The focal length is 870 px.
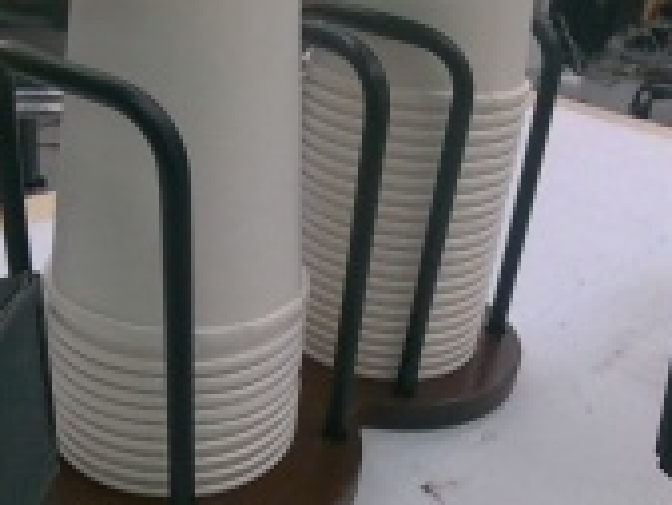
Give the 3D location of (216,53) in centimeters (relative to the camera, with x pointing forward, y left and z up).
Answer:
(19.6, 2.7, 4.4)

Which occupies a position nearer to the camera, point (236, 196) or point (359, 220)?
point (236, 196)

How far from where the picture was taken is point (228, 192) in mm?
209

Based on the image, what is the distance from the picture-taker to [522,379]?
339 millimetres

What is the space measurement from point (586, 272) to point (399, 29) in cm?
22.8

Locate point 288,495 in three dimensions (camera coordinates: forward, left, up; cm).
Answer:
(24.4, 1.4, -7.0)

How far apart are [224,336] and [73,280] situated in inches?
1.70

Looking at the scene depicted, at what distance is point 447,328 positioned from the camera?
30.2 centimetres

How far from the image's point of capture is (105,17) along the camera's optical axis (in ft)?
0.635

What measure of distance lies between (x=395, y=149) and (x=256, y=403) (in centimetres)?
8.9

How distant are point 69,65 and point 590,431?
22.3 cm

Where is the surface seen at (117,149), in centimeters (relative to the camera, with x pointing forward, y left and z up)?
(20.4, 5.2, 2.4)

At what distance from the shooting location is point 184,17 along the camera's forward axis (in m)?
0.190

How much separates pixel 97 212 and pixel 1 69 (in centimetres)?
4.0

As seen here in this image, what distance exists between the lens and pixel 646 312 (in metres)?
0.406

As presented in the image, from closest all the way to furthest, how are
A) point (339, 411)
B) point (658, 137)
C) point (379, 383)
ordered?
point (339, 411) < point (379, 383) < point (658, 137)

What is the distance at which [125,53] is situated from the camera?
19.4 centimetres

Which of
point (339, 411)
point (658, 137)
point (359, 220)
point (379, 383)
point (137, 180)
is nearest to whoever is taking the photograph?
point (137, 180)

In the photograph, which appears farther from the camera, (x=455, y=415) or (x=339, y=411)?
(x=455, y=415)

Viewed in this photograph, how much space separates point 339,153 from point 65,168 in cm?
9.7

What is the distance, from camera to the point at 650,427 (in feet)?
1.047

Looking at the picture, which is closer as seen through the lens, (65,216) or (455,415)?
(65,216)

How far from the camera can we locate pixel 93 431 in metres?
0.232
